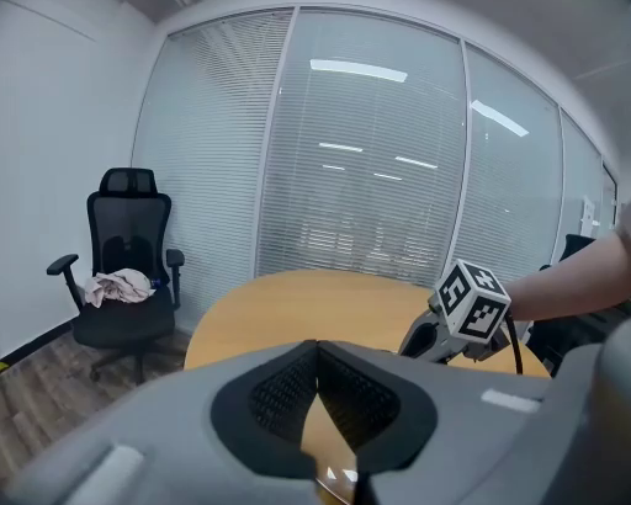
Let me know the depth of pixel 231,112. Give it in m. Close to 0.895 m.
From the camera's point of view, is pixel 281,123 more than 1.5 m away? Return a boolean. False
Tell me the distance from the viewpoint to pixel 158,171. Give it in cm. 100.6 cm or so.
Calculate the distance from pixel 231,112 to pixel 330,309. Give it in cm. 120.0 cm
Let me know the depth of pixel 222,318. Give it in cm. Estimated at 41.2 cm.
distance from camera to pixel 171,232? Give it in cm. Roughly 109.1 cm from the viewpoint.
